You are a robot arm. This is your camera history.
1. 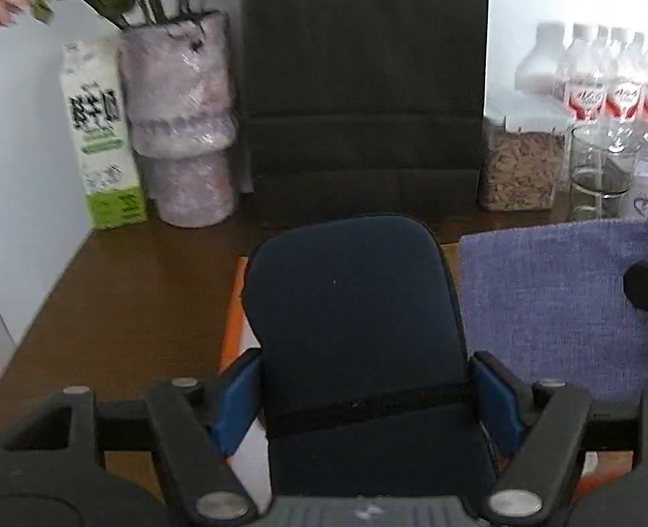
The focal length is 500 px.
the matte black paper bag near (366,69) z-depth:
19.2 in
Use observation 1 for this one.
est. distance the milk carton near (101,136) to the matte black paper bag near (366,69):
12.5 in
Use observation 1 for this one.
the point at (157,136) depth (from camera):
20.2 in
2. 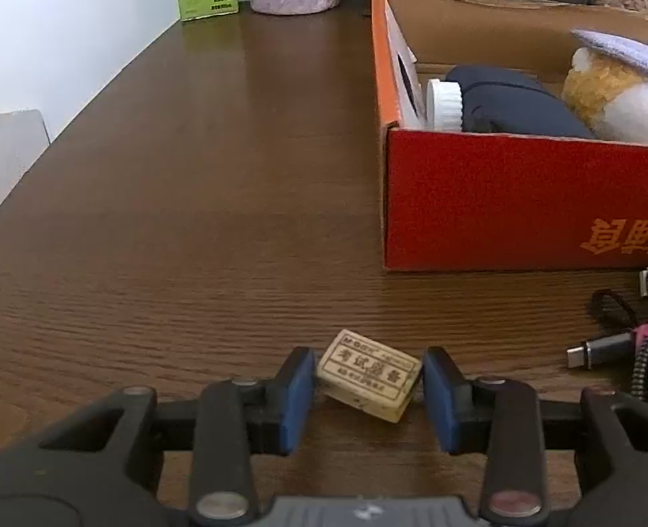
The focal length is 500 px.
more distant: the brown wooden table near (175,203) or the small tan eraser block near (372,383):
the brown wooden table
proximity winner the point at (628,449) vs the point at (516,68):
the point at (628,449)
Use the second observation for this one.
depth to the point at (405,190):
7.2 in
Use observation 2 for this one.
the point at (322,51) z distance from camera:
16.6 in
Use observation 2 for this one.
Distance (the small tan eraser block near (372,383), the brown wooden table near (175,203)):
6.5 in
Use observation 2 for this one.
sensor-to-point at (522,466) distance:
2.7 in
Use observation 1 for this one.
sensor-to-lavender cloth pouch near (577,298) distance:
7.4 in
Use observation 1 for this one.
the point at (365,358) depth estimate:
5.6 in
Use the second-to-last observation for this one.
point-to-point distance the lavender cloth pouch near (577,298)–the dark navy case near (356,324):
4.0 in
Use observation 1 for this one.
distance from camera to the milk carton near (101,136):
21.2 in
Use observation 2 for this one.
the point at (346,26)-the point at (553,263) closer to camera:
the point at (553,263)
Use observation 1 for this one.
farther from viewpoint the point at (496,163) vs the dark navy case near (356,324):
the point at (496,163)
